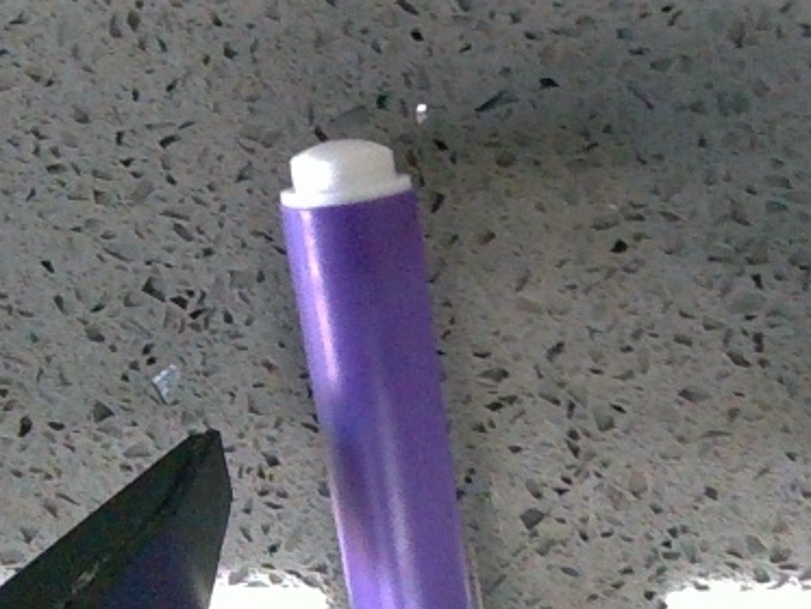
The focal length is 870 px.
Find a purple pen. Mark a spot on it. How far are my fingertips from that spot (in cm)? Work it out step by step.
Where the fingertips would meet: pixel (558, 461), depth: about 10.2 cm
Purple pen: pixel (348, 212), depth: about 9.5 cm
Forward = object depth - fingertip depth = 9.5 - 10.2 = -0.7 cm
Right of the fingertips: about -2.3 cm
Down from the fingertips: about -2.9 cm
Straight-line distance = sqrt(forward^2 + right^2 + down^2) = sqrt((-0.7)^2 + (-2.3)^2 + (-2.9)^2) = 3.8 cm
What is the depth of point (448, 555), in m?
0.107
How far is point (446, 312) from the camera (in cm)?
11.0
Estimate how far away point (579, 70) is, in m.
0.104
